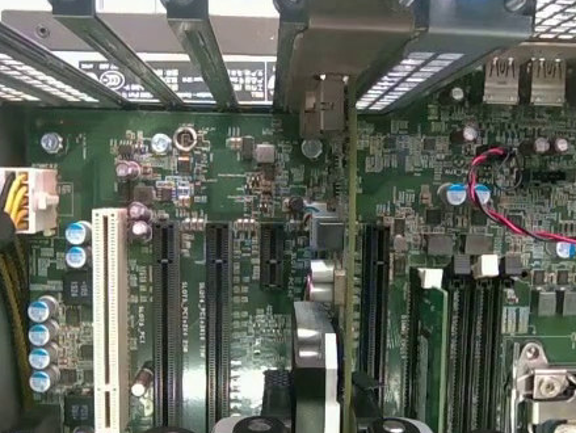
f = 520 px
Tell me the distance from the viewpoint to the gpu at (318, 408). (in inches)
5.1 in.
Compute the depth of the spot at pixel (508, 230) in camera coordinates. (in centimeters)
20.8 cm.
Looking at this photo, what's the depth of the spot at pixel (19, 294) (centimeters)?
19.6 cm.
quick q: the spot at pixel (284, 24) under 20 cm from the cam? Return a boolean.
True
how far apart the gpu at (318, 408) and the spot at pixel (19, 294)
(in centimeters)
13.0 cm.
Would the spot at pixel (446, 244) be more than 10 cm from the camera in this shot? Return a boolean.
True
